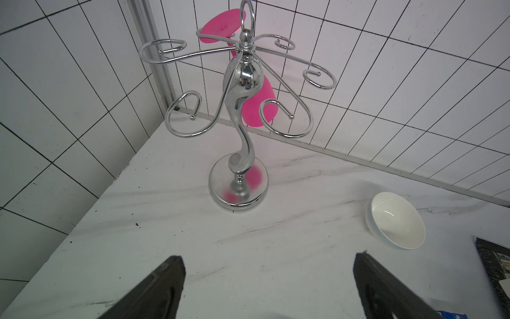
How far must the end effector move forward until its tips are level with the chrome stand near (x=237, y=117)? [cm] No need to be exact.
About 22 centimetres, forward only.
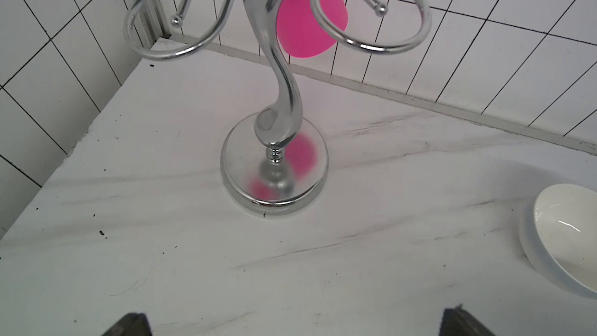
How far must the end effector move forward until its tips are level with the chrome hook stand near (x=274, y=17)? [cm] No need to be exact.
About 19 centimetres, forward only.
